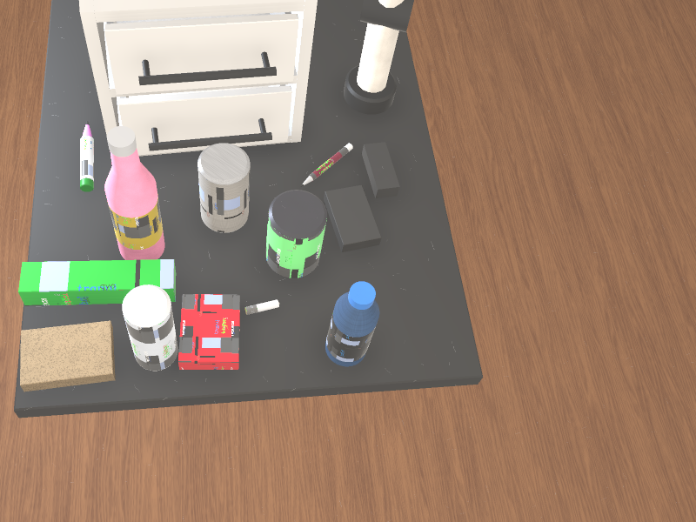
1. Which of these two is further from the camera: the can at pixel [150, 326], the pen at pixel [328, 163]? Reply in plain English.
The pen is more distant.
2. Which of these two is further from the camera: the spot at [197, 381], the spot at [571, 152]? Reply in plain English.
The spot at [571, 152] is more distant.
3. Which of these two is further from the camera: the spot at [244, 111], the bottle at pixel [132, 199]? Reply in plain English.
The spot at [244, 111] is more distant.
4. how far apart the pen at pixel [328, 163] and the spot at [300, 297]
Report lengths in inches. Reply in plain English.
That's roughly 8.7 inches.
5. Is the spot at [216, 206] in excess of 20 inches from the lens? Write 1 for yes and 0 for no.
1
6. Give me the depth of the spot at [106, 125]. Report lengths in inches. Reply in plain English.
I'd say 41.2 inches.
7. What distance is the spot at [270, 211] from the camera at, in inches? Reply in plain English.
38.2 inches, roughly.
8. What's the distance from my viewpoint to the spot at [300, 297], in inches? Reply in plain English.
About 40.8 inches.
